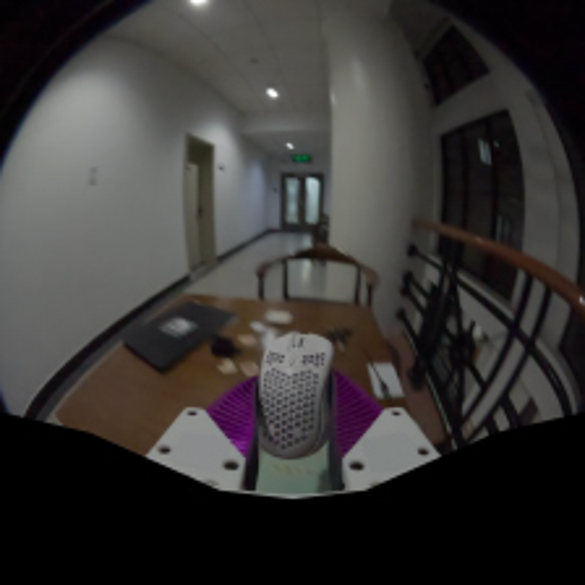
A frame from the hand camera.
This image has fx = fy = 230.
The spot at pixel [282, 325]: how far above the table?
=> It's 0.0 cm up.
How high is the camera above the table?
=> It's 33.6 cm up.
